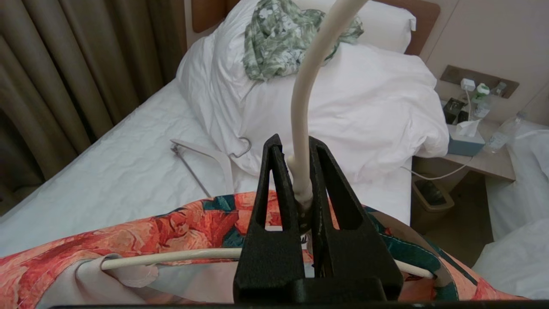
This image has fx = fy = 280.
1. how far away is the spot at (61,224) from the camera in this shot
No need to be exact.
About 0.82 m from the camera.
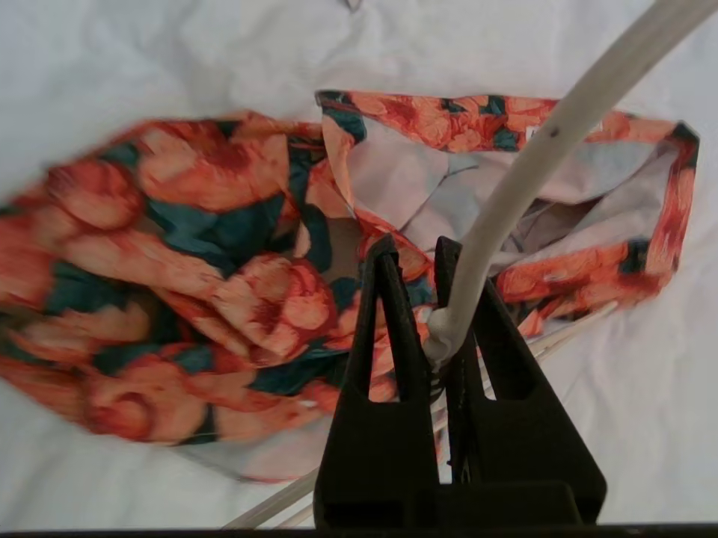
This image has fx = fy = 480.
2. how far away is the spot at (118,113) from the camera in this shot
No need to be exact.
About 0.38 m from the camera.
